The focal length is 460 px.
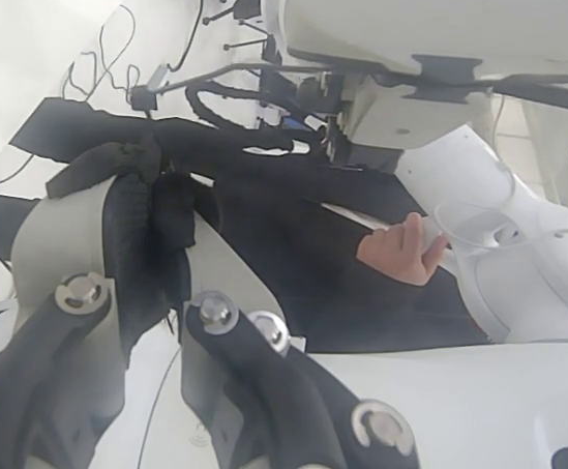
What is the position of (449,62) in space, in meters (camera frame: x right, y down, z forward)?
(0.028, -0.032, 0.094)

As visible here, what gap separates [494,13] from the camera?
99mm

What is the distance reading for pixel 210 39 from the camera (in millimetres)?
3373

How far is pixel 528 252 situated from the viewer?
50.0cm

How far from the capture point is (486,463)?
344 millimetres

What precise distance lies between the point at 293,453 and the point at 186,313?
33 mm

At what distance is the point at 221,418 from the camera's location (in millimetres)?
90

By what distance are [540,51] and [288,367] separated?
2.86 inches

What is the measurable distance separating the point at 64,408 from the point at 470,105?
9.9 cm

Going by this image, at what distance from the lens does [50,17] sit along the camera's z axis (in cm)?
44.4

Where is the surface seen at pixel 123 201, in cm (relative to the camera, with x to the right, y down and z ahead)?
(-4.5, -0.9, 12.2)

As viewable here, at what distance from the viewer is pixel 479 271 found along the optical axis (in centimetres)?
53.3

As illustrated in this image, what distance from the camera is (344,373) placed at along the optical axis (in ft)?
1.352

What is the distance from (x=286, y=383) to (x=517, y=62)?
71 millimetres

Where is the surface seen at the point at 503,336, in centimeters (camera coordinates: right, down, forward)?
(18.8, 9.1, 51.1)

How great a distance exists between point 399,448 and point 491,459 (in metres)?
0.300

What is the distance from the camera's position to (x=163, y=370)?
0.387m

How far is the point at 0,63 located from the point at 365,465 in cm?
46.2

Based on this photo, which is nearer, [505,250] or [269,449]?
[269,449]
